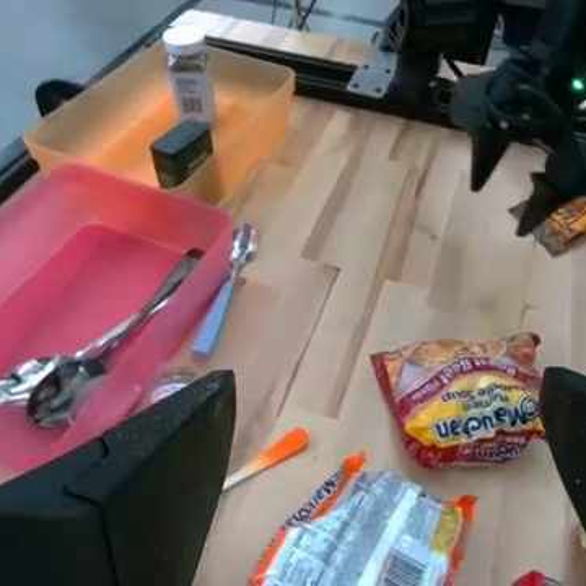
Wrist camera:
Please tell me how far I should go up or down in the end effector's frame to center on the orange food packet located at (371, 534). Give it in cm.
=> down: 19.3 cm
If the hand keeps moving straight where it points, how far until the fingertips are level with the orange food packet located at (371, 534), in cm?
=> 15.9 cm
